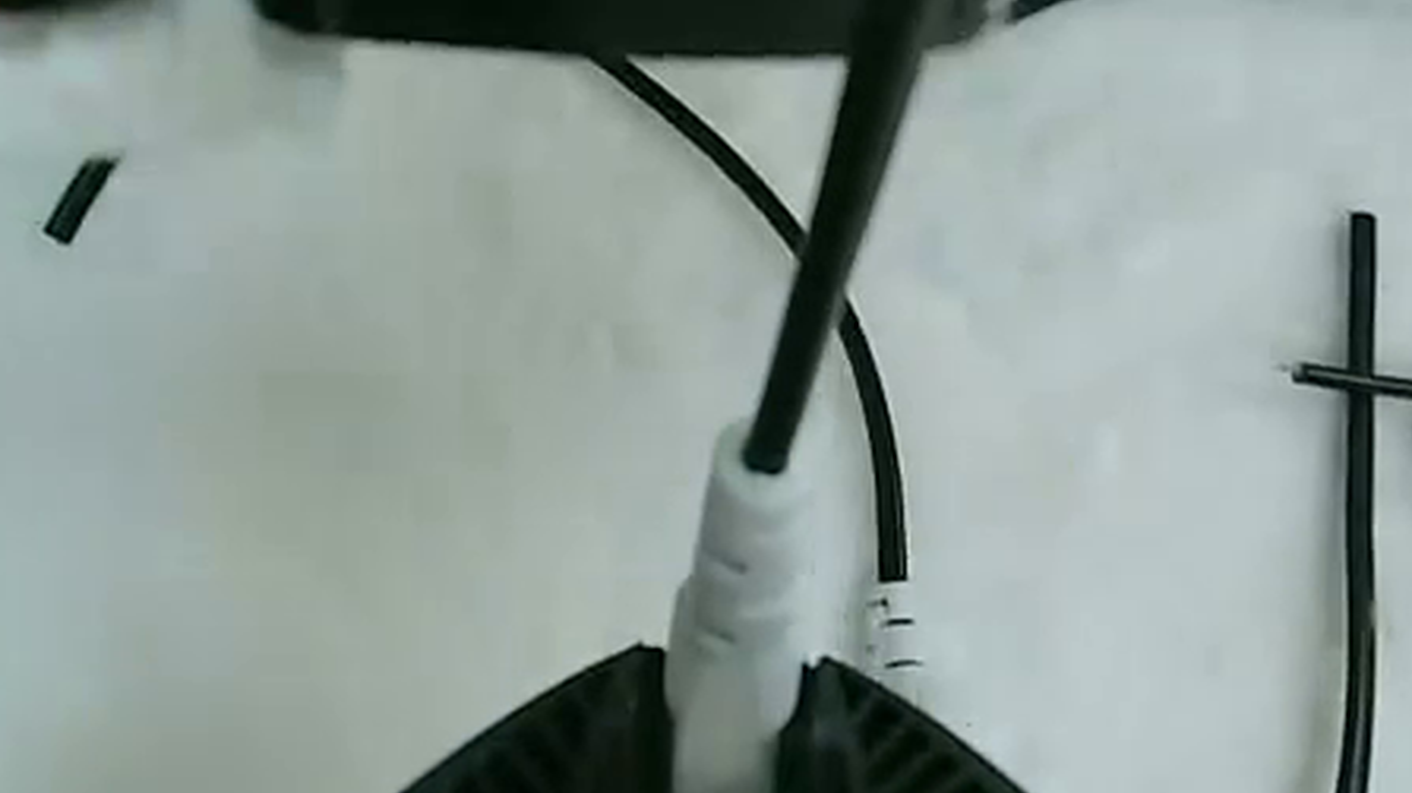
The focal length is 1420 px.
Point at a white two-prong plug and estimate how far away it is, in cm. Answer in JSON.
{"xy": [728, 715], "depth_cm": 12.3}
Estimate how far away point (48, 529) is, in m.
0.233
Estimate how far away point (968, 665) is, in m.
0.232
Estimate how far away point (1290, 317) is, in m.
0.245
